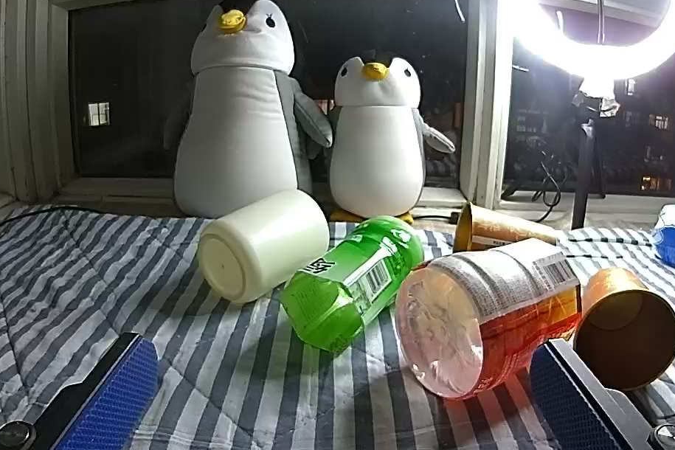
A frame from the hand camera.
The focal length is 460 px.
If a scanner moves across this frame left to right, which of the gold paper cup @ column 627, row 334 or the green bottle @ column 332, row 298 gets scanned earlier?
the green bottle
If the photo is rotated 180 degrees, on which side of the gold paper cup @ column 627, row 334 does the white cup @ column 254, row 248 appear, right or left?
right
